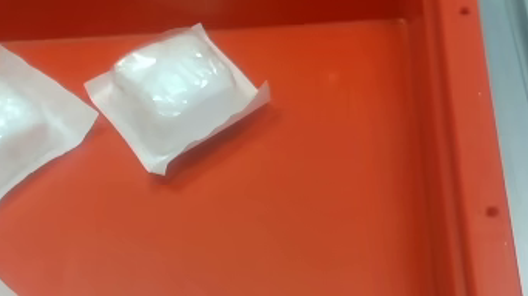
[INFO] the white bandage packet at [173, 93] breadth (centimeters): 6.5
[INFO] camera depth of the white bandage packet at [173, 93] (centimeters): 44.9
